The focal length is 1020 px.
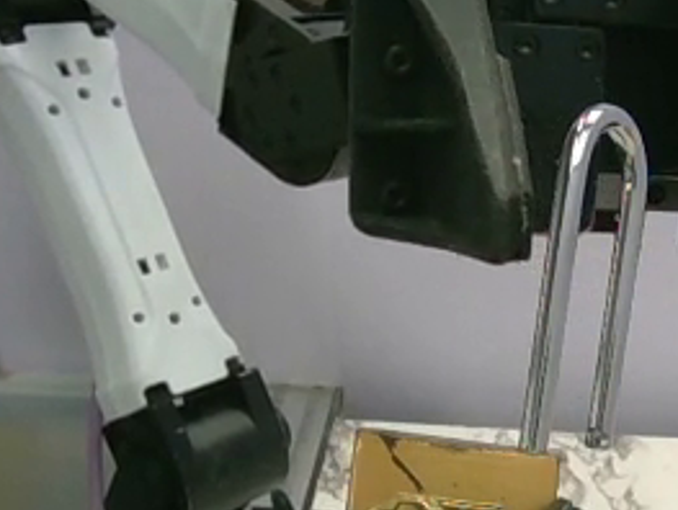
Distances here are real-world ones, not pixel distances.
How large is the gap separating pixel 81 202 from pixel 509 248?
391 mm

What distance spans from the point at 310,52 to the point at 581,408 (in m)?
0.55

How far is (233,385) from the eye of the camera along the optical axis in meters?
0.55

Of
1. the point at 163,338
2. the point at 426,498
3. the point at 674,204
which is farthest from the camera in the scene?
the point at 163,338

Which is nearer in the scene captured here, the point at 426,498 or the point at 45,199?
the point at 426,498

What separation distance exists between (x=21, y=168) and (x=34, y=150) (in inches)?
0.64

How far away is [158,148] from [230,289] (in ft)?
0.40

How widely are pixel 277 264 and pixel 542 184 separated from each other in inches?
23.32

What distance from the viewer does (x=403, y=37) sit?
0.750ft

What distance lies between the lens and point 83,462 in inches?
29.47

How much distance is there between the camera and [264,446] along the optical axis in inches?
21.36

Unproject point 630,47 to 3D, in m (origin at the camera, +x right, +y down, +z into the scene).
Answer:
(0.071, -0.051, 0.250)

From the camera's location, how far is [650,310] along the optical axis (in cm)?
79.3

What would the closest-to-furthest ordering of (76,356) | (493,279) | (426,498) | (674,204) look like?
(426,498), (674,204), (493,279), (76,356)

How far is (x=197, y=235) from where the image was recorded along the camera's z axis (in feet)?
2.73

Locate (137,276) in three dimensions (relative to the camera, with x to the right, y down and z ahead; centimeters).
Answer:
(-9.9, 1.3, 53.5)

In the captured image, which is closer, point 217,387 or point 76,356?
point 217,387

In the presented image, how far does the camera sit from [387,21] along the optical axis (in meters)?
0.23

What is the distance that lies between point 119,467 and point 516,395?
1.286ft

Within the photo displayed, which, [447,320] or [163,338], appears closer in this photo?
[163,338]

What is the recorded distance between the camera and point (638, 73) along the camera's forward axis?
251mm

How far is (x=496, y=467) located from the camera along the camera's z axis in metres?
0.14

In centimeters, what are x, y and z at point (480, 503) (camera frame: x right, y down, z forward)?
(1.9, 3.4, 13.7)
